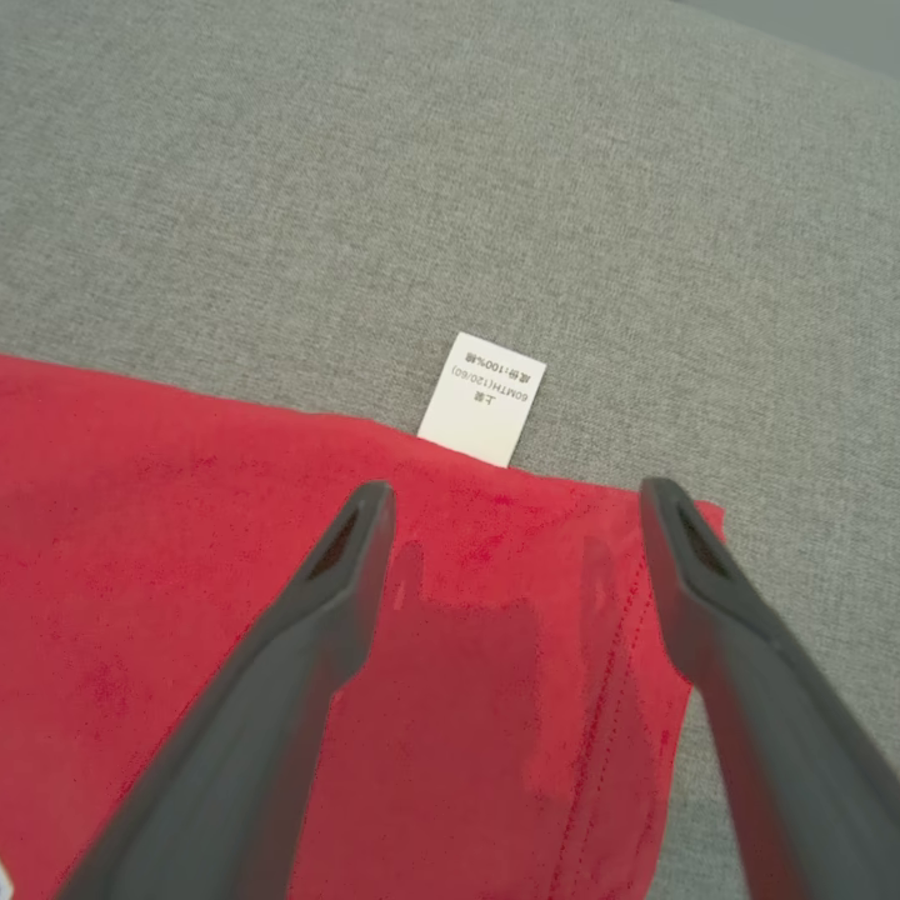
<question>Is the white printed care label slimmer than 4 cm?
(A) No (B) Yes</question>
<answer>(B) Yes</answer>
<question>Would a person carrying the garment at pixel (8, 533) over to the white printed care label have to move it toward the right or the left side of the photo?
(A) left (B) right</question>
<answer>(B) right</answer>
